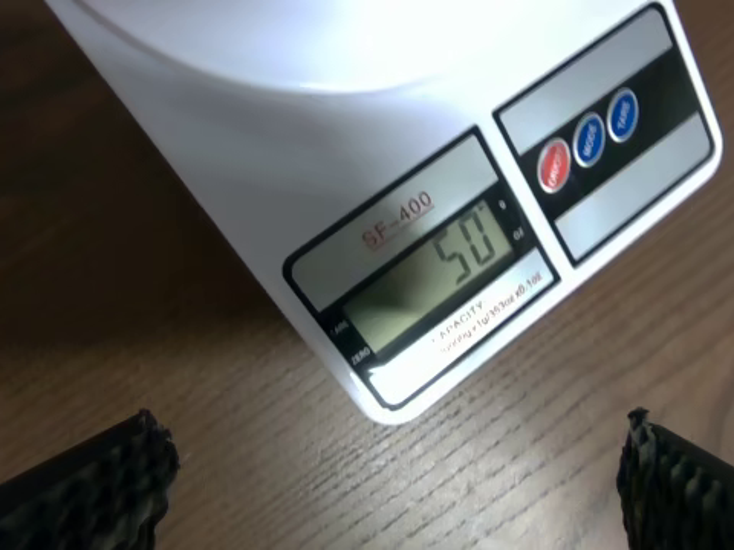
Only counting the approach direction, the display at [467, 246] is forward of the fingertip plane by 6 centimeters.
The sideways and vertical offset from the gripper's axis to the display at [467, 246] is 2 centimeters right and 2 centimeters up.
The alignment correction needed for the scale at [433, 150] in the gripper's frame is 1 centimeter right and 4 centimeters up.
Projected onto the approach axis, the distance from the fingertips to the scale at [433, 150] comes to 7 centimeters.
